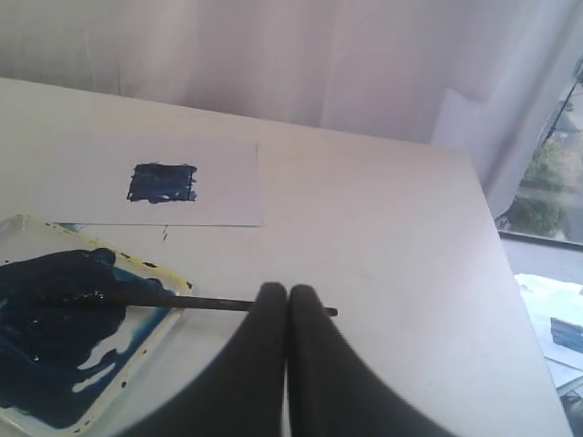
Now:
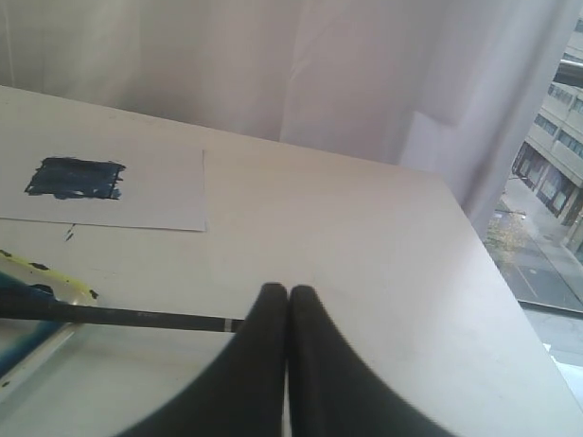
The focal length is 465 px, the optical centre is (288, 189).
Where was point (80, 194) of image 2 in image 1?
[167, 198]
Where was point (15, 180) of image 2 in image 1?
[116, 188]
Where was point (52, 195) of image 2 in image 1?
[147, 200]
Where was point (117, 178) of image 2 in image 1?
[192, 180]
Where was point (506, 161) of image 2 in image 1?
[533, 132]
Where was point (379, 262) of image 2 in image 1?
[404, 244]
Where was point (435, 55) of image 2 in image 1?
[462, 42]
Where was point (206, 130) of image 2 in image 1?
[258, 120]
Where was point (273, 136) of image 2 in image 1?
[317, 121]
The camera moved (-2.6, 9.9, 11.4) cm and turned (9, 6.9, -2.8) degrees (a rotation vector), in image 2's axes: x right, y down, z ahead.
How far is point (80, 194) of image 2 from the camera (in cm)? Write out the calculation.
Match in image 1: (167, 198)
Lens distortion: small
Corrected for the turn = (167, 198) rotated by (-9, -6.9, 2.8) degrees = (100, 266)
Parallax in y = 266 - 194 = 72 px
Pixels from centre = 266 - 189 = 77 px
Depth = (focal length * move down - pixels from centre * move ahead) / parallax = (465 * 9.9 - 77 * 11.4) / 72 = (4603.5 - 877.8) / 72 = 3725.7 / 72 = 51.7 cm
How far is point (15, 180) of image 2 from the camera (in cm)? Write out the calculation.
Match in image 1: (116, 188)
Lens distortion: small
Corrected for the turn = (116, 188) rotated by (-9, -6.9, 2.8) degrees = (45, 253)
Parallax in y = 253 - 180 = 73 px
Pixels from centre = 253 - 189 = 64 px
Depth = (focal length * move down - pixels from centre * move ahead) / parallax = (465 * 9.9 - 64 * 11.4) / 73 = (4603.5 - 729.6) / 73 = 3873.9 / 73 = 53.1 cm
